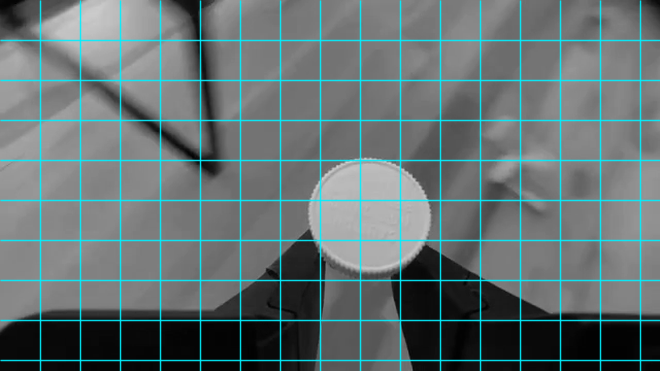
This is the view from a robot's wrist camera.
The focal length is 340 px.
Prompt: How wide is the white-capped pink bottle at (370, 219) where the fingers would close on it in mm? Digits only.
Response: 27

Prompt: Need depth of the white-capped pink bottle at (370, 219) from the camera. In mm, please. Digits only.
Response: 72

